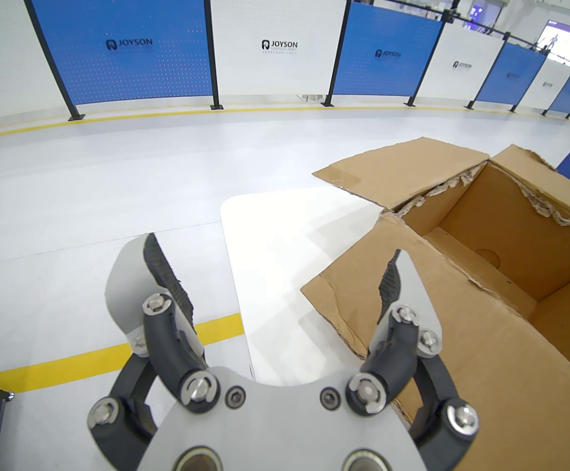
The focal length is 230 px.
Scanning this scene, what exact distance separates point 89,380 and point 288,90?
122.44 inches

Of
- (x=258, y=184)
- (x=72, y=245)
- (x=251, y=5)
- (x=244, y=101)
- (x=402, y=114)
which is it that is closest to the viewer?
(x=72, y=245)

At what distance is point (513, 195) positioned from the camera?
35.3 cm

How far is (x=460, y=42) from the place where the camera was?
3074 millimetres

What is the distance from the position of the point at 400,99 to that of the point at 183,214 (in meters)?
3.71

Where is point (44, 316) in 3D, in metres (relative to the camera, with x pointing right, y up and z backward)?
(-1.026, -0.345, -0.860)

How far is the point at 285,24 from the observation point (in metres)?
2.23

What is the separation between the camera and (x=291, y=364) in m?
0.26

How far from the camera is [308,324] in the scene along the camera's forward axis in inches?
11.58

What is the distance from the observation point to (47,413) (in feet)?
2.16

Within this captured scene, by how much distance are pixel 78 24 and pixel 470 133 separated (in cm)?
447.1

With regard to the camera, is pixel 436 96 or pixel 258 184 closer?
pixel 258 184

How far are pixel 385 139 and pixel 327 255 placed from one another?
2.55 meters

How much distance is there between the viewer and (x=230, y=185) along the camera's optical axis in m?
1.57

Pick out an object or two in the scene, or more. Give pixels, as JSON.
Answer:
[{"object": "box", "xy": [458, 270]}]

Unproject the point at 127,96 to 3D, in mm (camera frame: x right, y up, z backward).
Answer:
(-1575, 1395, -2149)

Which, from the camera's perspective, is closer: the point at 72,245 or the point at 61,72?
the point at 72,245

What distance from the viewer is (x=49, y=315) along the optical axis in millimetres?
868
